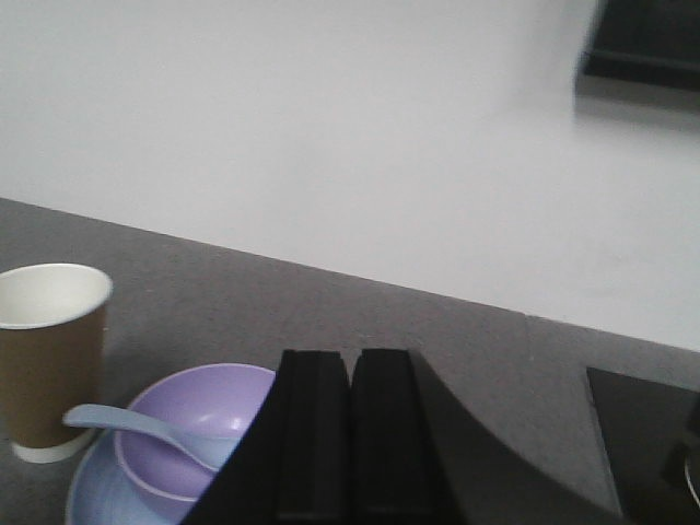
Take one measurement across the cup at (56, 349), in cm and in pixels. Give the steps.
Physical size ≈ 14.9 cm
Edges: (56, 264), (56, 461)
Size in pixels = 461 - 264 = 197 px
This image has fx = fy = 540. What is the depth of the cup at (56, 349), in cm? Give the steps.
Distance = focal length * physical size / size in pixels = 540 * 14.9 / 197 = 40.8 cm
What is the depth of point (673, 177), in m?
0.601
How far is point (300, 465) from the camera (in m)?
0.078
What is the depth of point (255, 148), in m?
0.715
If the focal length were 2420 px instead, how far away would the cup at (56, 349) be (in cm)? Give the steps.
Distance = focal length * physical size / size in pixels = 2420 * 14.9 / 197 = 183.0 cm
